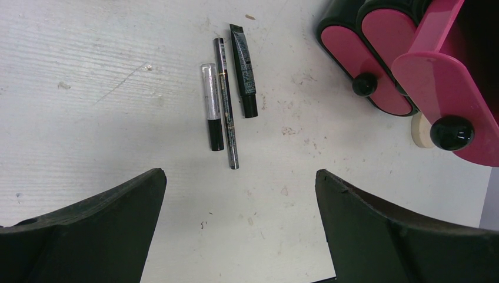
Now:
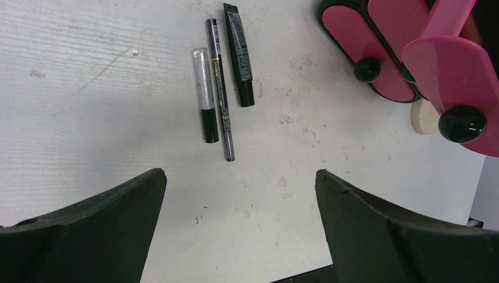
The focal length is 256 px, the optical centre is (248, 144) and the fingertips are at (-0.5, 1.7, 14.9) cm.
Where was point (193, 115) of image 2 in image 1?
[200, 125]
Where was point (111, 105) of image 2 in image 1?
[126, 114]
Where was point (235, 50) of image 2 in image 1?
[239, 65]
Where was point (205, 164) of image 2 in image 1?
[211, 171]
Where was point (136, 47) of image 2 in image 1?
[151, 63]
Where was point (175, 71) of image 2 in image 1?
[184, 84]
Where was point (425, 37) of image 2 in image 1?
[411, 52]
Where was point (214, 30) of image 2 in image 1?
[221, 48]
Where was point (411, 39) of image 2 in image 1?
[398, 55]
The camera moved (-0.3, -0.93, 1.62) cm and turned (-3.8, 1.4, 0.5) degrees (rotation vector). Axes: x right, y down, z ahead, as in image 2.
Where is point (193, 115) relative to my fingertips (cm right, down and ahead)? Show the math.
Match in image 1: (200, 125)
Lens distortion: small
Without the rotation = (200, 125) rotated by (3.8, -1.4, -0.5) degrees = (193, 108)
Parallax in y = 108 - 115 = -7 px, too small to triangulate
Estimated depth ≈ 25.3 cm
Right of the camera = (x - centre x) · depth / focal length = (193 - 248) · 25.3 / 256 = -5.4 cm
Down from the camera = (y - centre y) · depth / focal length = (115 - 144) · 25.3 / 256 = -2.9 cm
Offset = (right, down, depth) - fingertips = (-5.4, -2.9, 25.3) - (-0.5, 1.7, 14.9) = (-4.9, -4.6, 10.4) cm
Would closing now pinch that exact spot? no
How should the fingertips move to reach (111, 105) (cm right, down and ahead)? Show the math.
Match in image 1: (126, 114)
Lens distortion: small
Without the rotation = (126, 114) rotated by (3.8, -1.4, -0.5) degrees = (117, 97)
Parallax in y = 97 - 105 = -8 px, too small to triangulate
Estimated depth ≈ 21.7 cm
Right of the camera = (x - centre x) · depth / focal length = (111 - 248) · 21.7 / 256 = -11.6 cm
Down from the camera = (y - centre y) · depth / focal length = (105 - 144) · 21.7 / 256 = -3.3 cm
Offset = (right, down, depth) - fingertips = (-11.6, -3.3, 21.7) - (-0.5, 1.7, 14.9) = (-11.1, -5.0, 6.8) cm
Would closing now pinch that exact spot? no
